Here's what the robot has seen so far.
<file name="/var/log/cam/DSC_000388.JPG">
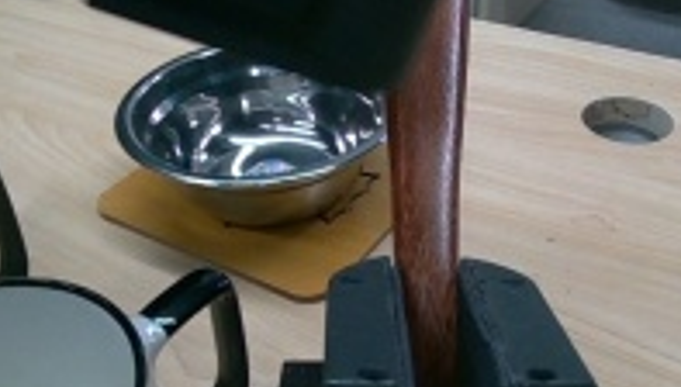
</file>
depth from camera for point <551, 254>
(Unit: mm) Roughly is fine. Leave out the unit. 335
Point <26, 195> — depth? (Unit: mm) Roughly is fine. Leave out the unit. 396
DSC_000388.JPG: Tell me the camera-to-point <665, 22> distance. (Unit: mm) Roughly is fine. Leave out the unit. 1844
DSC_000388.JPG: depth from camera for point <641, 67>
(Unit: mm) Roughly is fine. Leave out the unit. 469
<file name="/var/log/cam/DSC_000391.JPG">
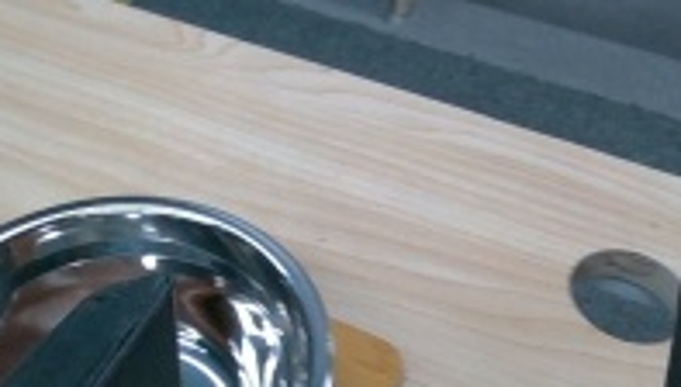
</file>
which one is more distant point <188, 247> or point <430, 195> point <430, 195>
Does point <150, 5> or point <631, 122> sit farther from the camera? point <150, 5>
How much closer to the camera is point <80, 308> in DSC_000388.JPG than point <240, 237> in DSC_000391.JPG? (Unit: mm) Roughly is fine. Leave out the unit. 63
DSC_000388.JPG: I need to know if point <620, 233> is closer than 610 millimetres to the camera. Yes.
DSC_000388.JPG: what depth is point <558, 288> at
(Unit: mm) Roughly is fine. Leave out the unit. 317
